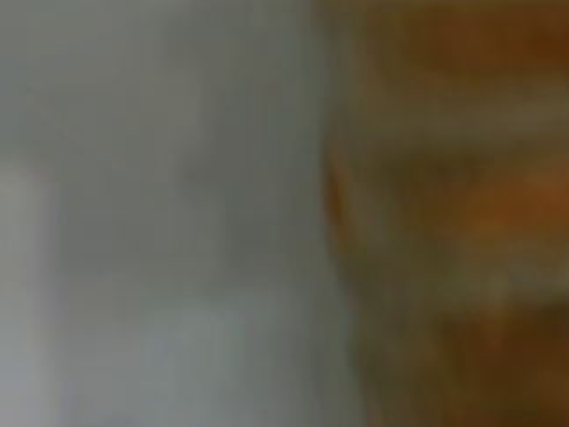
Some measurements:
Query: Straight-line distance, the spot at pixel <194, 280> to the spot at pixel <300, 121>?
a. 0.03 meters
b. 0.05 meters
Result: a.
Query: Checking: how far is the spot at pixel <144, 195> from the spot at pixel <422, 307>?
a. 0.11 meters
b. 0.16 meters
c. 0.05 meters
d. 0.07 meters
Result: c.
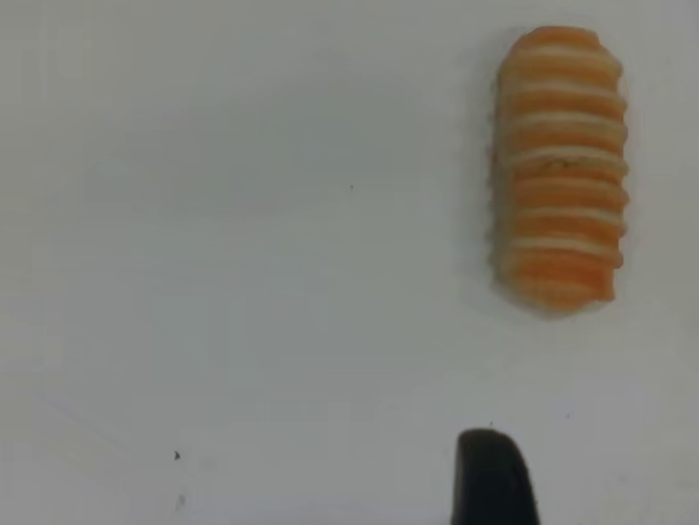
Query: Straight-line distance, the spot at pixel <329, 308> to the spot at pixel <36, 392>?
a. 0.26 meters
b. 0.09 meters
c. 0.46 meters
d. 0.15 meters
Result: d.
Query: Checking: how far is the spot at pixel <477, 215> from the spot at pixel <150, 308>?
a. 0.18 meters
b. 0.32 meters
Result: a.
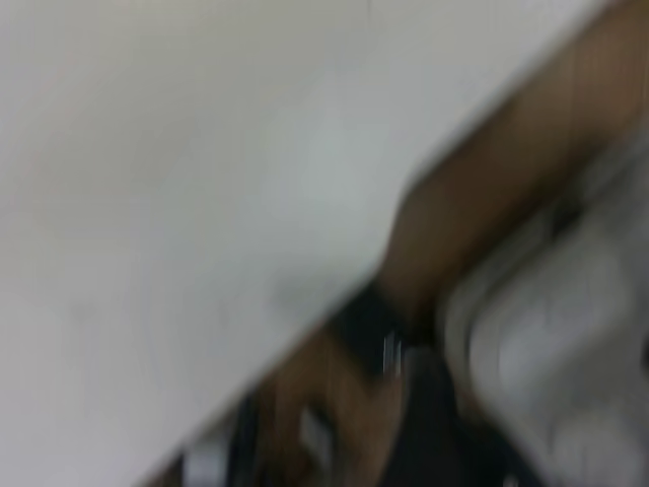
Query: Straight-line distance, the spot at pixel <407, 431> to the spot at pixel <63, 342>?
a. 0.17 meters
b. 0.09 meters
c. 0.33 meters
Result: c.
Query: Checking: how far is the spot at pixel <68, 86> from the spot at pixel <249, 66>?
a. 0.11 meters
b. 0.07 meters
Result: a.
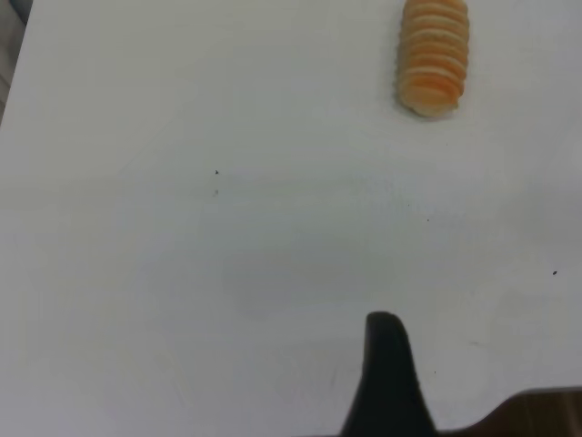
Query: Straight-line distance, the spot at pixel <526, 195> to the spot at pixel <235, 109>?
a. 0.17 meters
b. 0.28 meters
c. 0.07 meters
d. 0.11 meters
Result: b.
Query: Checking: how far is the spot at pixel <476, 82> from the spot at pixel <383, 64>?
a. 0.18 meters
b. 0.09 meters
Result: b.
